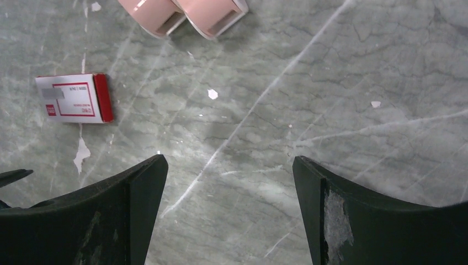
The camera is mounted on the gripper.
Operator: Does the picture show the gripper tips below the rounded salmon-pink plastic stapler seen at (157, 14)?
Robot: Yes
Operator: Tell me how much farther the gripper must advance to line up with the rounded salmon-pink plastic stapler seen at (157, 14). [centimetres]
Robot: ~5.2 centimetres
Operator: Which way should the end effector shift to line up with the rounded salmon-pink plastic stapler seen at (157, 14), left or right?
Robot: Left
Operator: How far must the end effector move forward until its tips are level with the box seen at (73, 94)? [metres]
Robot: ~0.062 metres
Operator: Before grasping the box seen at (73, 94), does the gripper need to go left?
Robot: Yes
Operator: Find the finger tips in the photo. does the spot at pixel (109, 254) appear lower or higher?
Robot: Lower
